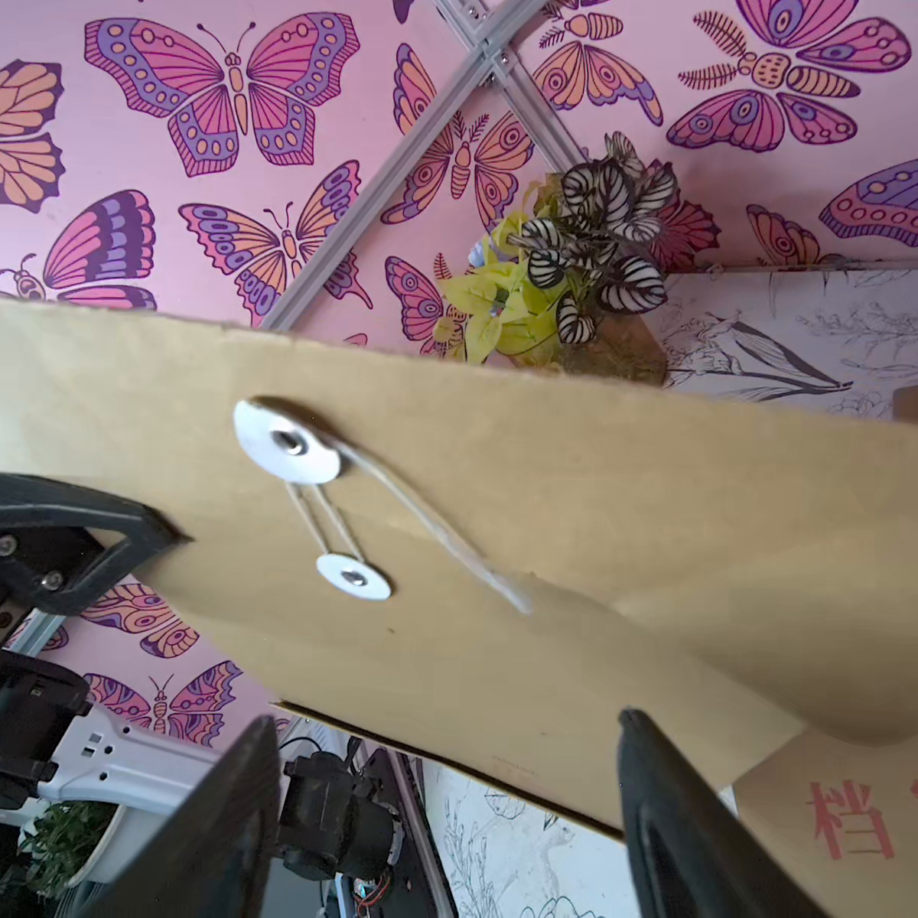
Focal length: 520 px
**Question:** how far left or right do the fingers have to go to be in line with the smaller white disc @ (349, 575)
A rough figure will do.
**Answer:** 3cm to the left.

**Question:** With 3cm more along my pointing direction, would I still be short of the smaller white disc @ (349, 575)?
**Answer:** Yes.

